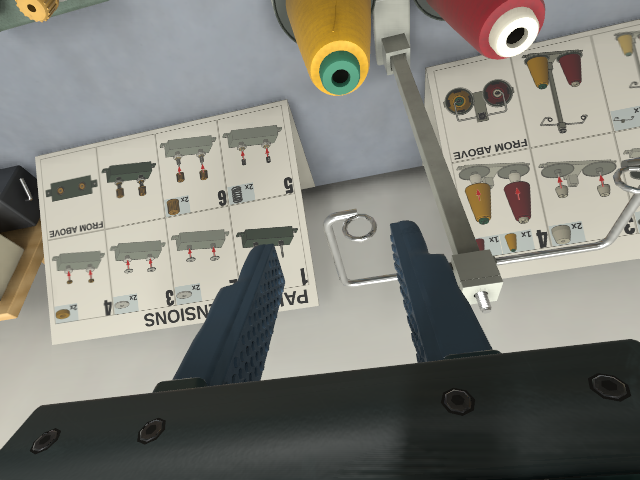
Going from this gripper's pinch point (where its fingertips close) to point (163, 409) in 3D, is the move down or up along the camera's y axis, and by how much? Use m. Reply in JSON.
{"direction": "down", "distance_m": 0.025}

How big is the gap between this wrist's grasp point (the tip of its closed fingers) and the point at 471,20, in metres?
0.283

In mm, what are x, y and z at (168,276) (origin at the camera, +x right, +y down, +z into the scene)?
(-224, 54, 541)

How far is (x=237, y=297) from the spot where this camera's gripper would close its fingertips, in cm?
5.0

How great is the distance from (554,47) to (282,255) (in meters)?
0.457

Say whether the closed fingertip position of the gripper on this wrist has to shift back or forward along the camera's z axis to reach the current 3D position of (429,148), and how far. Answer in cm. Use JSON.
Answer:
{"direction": "forward", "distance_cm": 18.9}

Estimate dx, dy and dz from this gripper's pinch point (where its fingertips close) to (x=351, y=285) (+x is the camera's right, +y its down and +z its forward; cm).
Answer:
(1.8, 3.0, 13.1)

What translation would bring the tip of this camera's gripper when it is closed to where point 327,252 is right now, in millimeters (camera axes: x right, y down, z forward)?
(7, 16, 470)

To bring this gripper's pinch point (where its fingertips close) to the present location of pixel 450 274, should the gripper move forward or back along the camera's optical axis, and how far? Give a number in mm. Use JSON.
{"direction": "back", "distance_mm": 47}

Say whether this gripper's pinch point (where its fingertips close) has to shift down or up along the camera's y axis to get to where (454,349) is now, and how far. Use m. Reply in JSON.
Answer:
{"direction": "down", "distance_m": 0.018}

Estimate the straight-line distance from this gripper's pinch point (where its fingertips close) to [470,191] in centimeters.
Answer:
39.2

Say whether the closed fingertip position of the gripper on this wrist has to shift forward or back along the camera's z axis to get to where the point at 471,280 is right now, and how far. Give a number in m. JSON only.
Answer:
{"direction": "forward", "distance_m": 0.100}

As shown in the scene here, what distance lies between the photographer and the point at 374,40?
1.546 feet

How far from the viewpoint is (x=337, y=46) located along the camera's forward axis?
1.019 ft

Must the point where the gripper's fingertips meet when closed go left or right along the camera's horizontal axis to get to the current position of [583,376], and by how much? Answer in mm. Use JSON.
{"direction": "right", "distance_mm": 33}

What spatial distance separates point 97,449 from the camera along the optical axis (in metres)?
0.061

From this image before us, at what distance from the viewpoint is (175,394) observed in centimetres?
6.8

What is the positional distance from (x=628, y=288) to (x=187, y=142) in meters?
0.652

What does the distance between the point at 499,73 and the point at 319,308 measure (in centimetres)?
41.6

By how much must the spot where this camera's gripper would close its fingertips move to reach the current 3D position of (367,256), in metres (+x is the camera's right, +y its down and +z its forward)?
(0.072, 0.021, 0.449)
